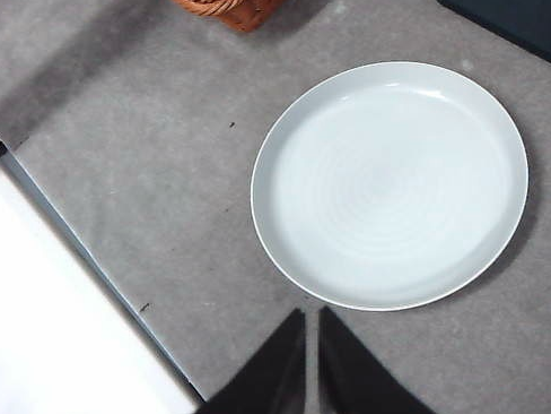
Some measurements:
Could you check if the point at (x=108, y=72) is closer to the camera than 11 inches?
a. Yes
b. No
b. No
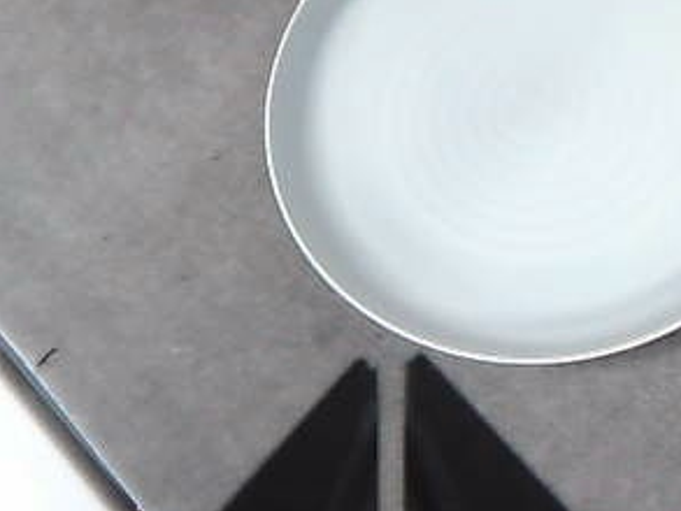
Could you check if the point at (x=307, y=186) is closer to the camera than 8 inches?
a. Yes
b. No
b. No
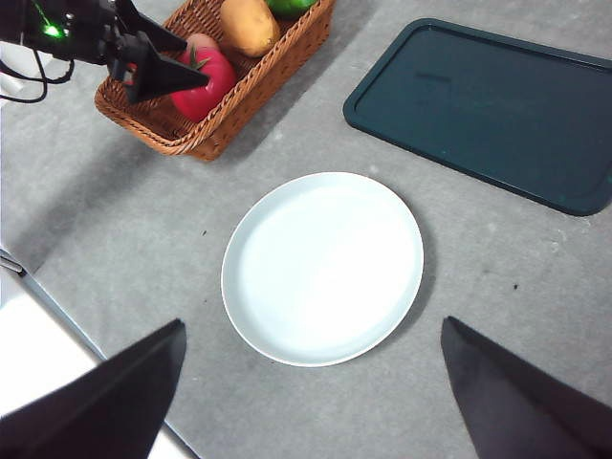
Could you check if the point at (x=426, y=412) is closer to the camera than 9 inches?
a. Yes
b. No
b. No
